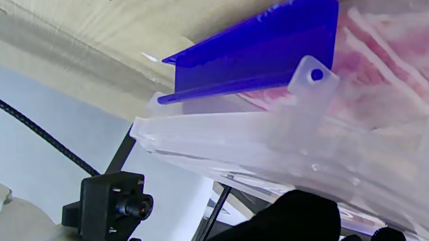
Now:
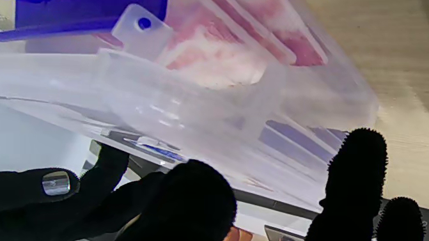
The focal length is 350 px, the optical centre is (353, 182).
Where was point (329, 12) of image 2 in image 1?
out of view
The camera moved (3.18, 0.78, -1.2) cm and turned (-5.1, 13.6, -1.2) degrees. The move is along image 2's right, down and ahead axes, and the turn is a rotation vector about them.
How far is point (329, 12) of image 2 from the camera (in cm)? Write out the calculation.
Same point in image 1: out of view, so can't triangulate
Estimated depth ≈ 16.0 cm
